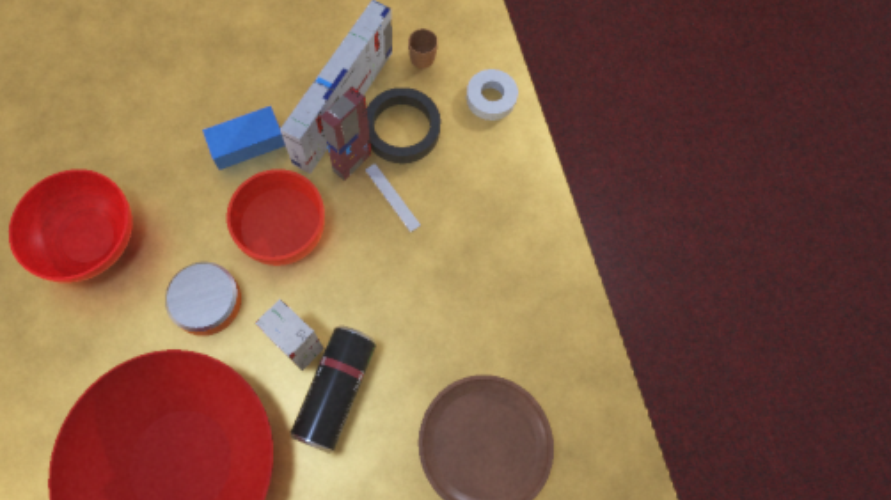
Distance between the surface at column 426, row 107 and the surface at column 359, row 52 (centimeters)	12.1
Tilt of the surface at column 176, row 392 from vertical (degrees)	56
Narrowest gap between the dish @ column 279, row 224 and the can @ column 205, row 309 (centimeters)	2.9
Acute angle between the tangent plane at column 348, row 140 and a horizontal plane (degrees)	90
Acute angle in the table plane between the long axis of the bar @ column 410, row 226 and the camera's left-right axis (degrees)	54
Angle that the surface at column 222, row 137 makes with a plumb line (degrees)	90
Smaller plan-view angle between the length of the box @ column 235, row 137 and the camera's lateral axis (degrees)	24
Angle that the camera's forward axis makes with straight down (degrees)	18
